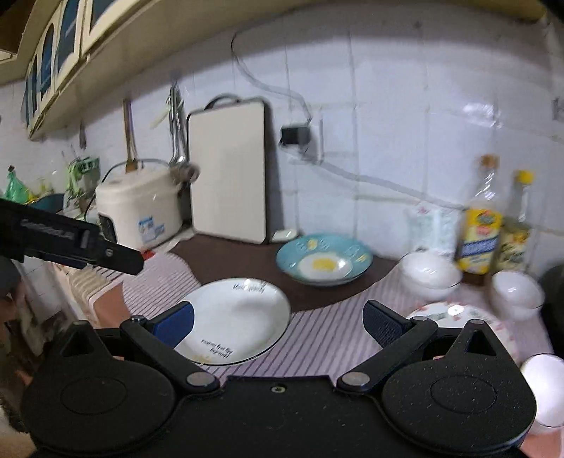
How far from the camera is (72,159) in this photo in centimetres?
122.0

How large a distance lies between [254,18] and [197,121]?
331 mm

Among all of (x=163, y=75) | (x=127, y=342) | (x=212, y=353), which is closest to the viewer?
(x=127, y=342)

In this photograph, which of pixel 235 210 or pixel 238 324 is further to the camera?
pixel 235 210

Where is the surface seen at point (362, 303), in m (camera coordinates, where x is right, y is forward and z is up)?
(0.152, 0.451, -0.112)

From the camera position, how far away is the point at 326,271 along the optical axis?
0.544 metres

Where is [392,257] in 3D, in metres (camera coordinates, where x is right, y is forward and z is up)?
(0.270, 0.583, -0.035)

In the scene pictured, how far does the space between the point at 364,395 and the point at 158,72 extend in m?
0.958

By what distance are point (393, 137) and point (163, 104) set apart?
27.80 inches

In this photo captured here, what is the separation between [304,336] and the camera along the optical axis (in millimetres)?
395

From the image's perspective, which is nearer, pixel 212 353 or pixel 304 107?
pixel 212 353

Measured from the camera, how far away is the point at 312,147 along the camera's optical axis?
564 mm

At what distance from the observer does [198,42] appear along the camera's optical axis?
55.6 centimetres

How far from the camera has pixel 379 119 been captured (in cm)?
46.5

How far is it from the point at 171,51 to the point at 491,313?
1.070 metres

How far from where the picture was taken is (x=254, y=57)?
0.516 meters

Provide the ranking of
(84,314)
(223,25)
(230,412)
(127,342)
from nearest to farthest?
(230,412) < (127,342) < (223,25) < (84,314)

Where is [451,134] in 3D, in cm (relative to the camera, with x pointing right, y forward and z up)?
(33.9, 40.0, 21.4)

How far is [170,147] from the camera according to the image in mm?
777

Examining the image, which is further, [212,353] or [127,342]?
[212,353]

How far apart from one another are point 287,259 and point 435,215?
33.9 centimetres

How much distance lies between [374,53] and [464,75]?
0.187m

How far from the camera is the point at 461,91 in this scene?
1.138 ft
